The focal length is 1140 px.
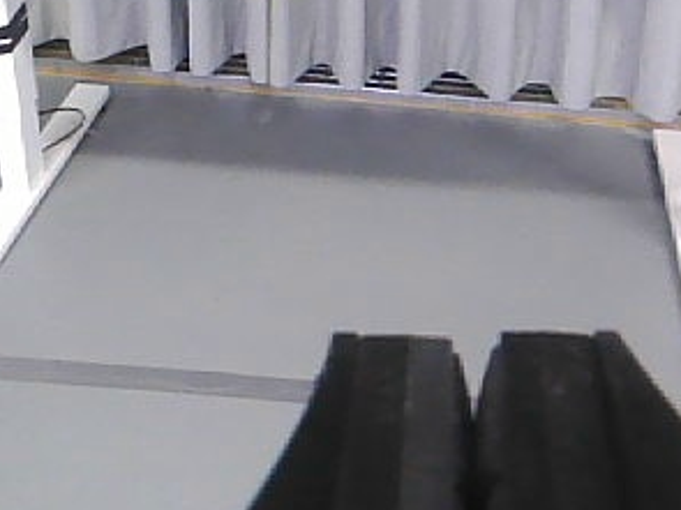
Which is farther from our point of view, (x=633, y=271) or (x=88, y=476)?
(x=633, y=271)

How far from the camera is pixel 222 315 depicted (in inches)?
64.31

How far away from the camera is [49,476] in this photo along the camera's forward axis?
1.389m

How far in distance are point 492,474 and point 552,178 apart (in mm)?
1887

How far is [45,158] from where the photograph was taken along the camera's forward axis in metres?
1.935

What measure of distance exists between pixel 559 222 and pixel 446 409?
176.1cm

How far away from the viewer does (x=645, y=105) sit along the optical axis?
208.3 centimetres

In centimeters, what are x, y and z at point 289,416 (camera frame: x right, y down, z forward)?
(-5.8, 19.2, 142.7)

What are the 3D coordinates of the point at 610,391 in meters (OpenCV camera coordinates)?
(0.026, 0.013, 0.108)

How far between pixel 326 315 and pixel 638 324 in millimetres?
444

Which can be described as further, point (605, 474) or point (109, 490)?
point (109, 490)

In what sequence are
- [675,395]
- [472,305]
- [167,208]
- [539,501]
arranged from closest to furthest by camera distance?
1. [539,501]
2. [675,395]
3. [472,305]
4. [167,208]

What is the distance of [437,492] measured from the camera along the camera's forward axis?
0.321ft

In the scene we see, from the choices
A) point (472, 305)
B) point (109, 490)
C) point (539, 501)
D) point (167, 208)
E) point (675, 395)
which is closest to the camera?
point (539, 501)

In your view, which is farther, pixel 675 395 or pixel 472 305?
pixel 472 305

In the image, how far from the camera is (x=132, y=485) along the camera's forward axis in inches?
54.26

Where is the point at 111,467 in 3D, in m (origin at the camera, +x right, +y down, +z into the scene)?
(-0.259, 0.240, 1.402)

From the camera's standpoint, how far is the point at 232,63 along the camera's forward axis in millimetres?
2205

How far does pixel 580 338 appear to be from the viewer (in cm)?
11.5

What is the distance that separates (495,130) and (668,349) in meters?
0.650

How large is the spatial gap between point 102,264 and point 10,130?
25.1 centimetres

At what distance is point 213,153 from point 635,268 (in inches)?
29.50

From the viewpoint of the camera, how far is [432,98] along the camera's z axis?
84.03 inches
